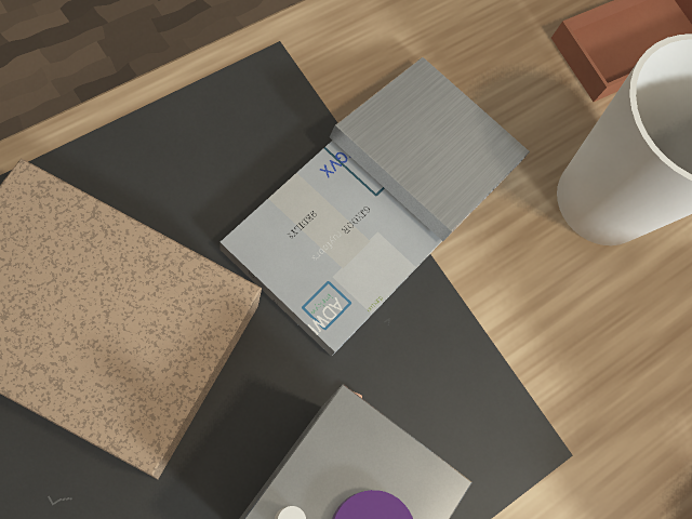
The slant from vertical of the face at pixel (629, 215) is 6 deg.
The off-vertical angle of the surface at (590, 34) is 90 deg.
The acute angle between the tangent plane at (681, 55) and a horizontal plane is 84 deg.
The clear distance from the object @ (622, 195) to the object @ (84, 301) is 7.1 in.
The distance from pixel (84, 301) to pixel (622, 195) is 10.4 in.
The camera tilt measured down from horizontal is 69 deg.
